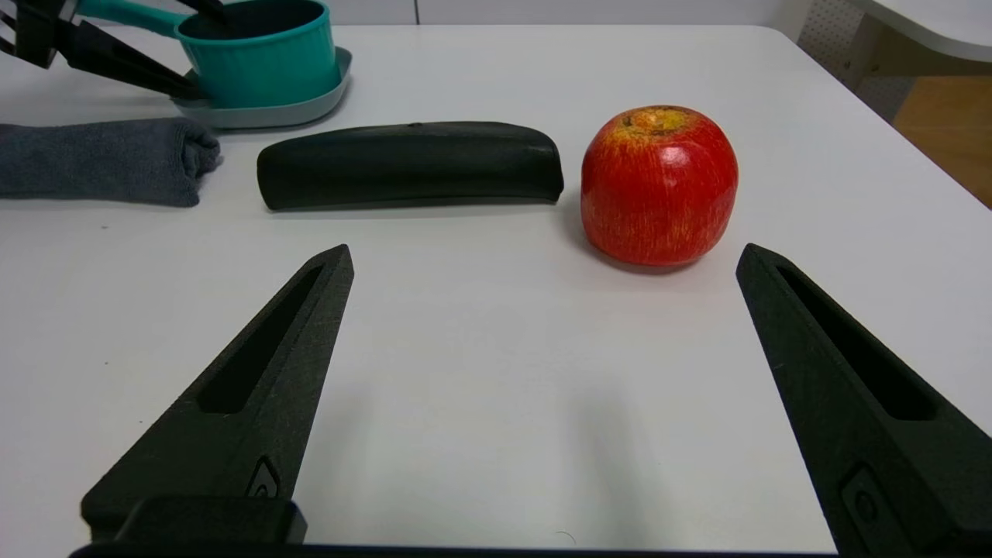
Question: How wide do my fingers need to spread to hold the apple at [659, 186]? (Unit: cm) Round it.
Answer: 7 centimetres

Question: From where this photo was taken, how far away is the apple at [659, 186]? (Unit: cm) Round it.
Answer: 23 centimetres

